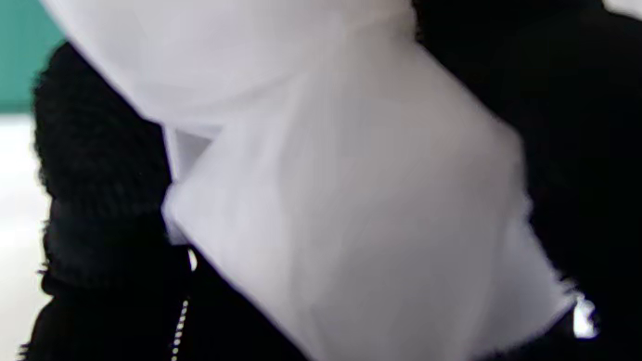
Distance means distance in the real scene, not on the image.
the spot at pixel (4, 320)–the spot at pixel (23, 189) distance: 5.1 inches
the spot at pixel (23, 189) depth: 20.6 inches
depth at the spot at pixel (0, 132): 19.7 inches
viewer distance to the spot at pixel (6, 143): 19.9 inches
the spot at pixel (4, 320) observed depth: 20.9 inches
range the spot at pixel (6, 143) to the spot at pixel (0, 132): 0.5 inches
